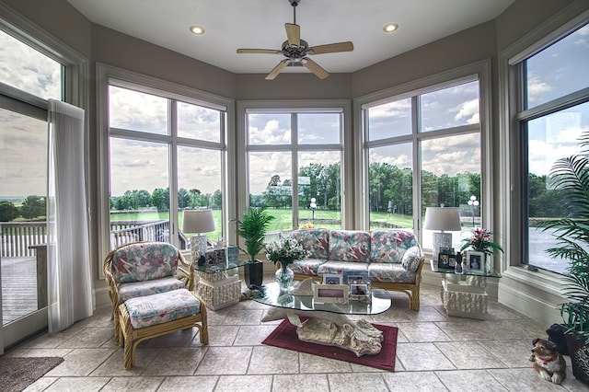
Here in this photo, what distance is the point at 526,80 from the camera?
11.6ft

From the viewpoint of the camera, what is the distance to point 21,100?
290 centimetres

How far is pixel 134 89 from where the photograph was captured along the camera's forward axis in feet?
13.5

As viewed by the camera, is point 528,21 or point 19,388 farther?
point 528,21

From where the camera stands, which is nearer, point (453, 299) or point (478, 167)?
point (453, 299)

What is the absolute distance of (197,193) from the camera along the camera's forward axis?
4910 millimetres

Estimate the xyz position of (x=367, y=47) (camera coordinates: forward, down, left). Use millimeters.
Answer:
(4430, -2279, -1122)

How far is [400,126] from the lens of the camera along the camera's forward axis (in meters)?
4.90

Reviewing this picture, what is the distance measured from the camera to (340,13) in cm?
359

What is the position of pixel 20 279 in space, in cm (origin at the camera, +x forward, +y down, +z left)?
(292, 84, 277)

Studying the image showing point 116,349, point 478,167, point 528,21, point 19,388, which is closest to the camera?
point 19,388

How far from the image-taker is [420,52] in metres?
4.50

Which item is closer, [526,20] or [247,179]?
[526,20]

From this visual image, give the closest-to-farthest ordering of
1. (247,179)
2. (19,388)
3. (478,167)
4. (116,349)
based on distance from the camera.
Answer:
(19,388) < (116,349) < (478,167) < (247,179)

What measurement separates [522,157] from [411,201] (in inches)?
62.8

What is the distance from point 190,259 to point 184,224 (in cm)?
128

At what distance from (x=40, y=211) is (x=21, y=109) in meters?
1.05

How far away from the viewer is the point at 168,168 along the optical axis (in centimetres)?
458

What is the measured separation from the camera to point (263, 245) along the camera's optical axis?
4188 mm

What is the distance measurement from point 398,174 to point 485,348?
291 cm

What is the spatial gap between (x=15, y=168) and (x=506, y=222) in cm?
557

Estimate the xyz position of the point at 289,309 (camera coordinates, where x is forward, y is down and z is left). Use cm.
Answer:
(284, 112, 5)

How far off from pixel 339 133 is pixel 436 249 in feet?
8.85
